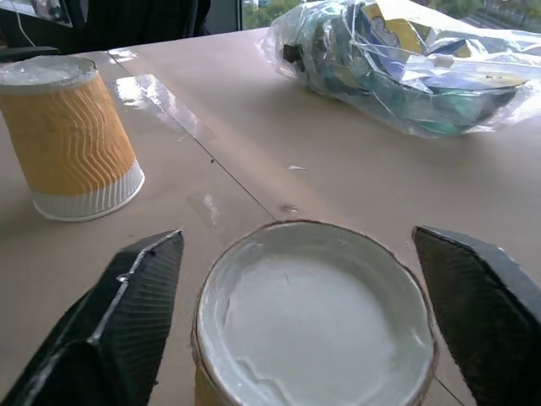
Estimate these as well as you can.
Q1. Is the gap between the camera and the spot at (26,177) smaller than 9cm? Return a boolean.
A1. False

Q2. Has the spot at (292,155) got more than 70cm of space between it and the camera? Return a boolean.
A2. False

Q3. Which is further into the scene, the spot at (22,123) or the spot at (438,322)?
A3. The spot at (22,123)

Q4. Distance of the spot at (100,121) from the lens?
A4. 19.7cm

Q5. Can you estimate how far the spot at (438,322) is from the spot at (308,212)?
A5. 13.7cm

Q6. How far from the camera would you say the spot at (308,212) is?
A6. 22.3cm

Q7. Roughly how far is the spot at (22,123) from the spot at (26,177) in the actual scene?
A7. 4.1cm

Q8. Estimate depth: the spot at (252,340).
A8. 7.7cm

